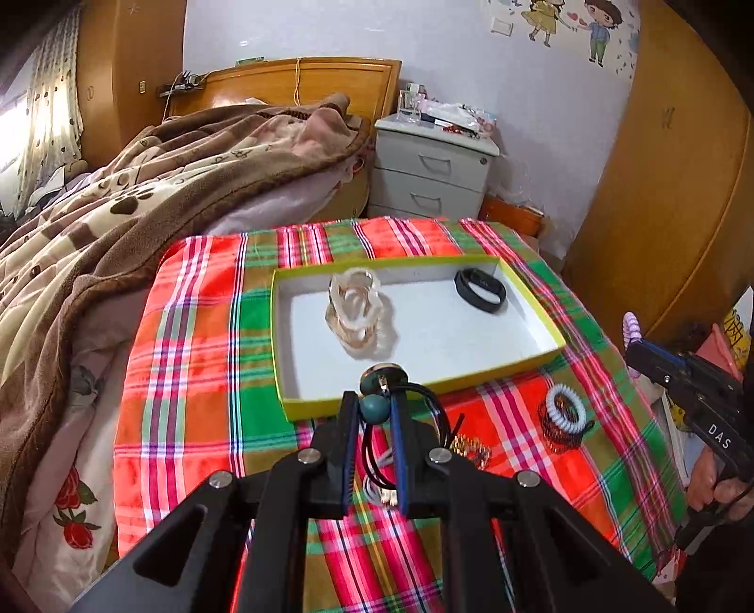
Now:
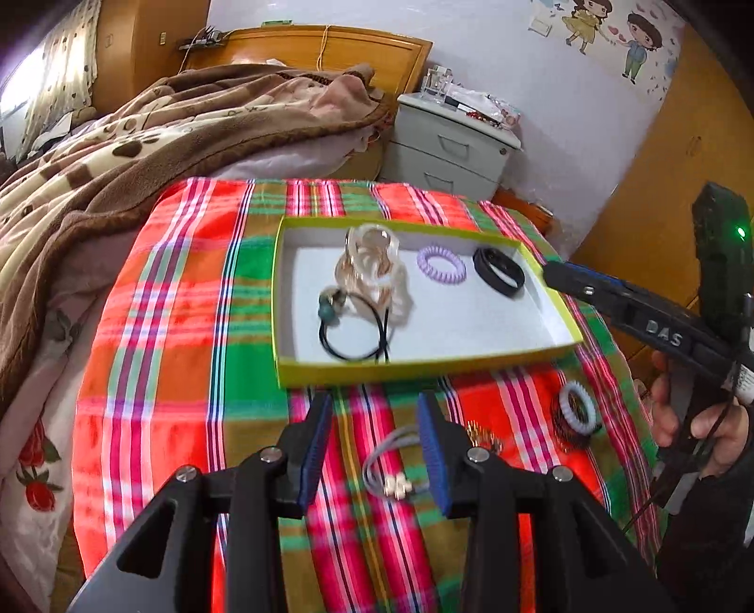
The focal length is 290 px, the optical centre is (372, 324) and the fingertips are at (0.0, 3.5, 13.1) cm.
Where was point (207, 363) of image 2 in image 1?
[224, 406]
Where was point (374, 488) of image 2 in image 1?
[373, 499]
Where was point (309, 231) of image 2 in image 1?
[300, 280]
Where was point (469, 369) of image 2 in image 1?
[454, 388]
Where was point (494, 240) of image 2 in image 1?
[475, 259]
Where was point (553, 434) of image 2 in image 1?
[543, 437]
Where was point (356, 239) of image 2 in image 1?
[340, 285]
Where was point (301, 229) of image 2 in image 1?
[292, 279]
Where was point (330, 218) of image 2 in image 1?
[317, 265]
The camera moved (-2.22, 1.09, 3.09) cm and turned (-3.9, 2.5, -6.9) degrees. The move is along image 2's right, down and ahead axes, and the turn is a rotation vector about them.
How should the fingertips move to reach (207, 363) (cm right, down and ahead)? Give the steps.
Same point in image 1: (224, 406)
Lens distortion: too large to triangulate
Estimated depth ≈ 17.5 cm
Right of the camera ≈ -11.4 cm
Down from the camera ≈ 2.7 cm
Offset = (right, down, depth) - fingertips = (-11.4, 2.7, 17.5) - (0.0, 3.5, 13.1) = (-11.4, -0.8, 4.4) cm
Between the fingers? no
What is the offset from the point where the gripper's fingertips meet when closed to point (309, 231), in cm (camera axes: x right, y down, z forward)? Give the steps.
Same point in image 1: (300, 280)
Lens distortion: too large to triangulate
Estimated depth ≈ 25.7 cm
Right of the camera ≈ -5.9 cm
Down from the camera ≈ -8.7 cm
Offset = (right, down, depth) - fingertips = (-5.9, -8.7, 25.7) - (0.0, 3.5, 13.1) = (-5.9, -12.2, 12.6) cm
Between the fingers? no
